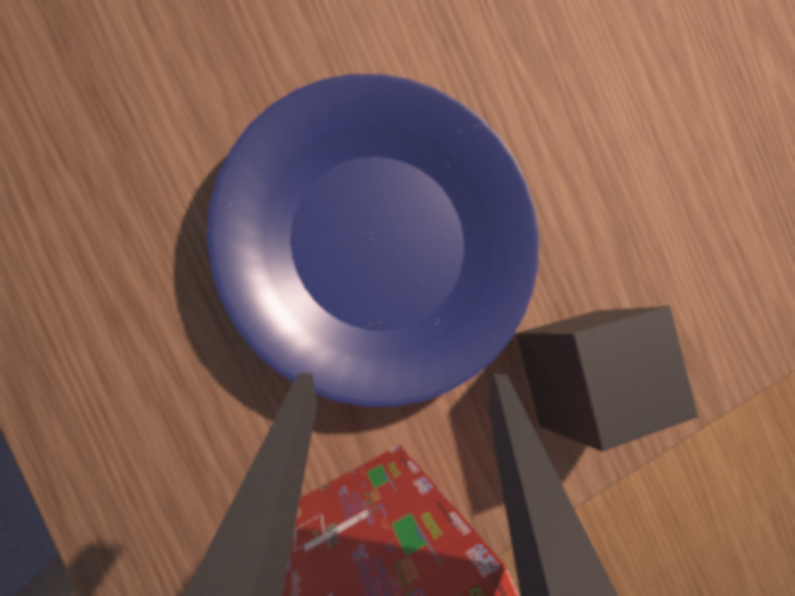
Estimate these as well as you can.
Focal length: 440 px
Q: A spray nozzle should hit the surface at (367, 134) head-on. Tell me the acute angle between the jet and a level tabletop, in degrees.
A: 63
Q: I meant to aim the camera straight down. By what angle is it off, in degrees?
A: 13
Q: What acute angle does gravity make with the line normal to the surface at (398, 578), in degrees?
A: 90
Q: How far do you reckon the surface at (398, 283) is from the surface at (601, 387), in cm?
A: 11
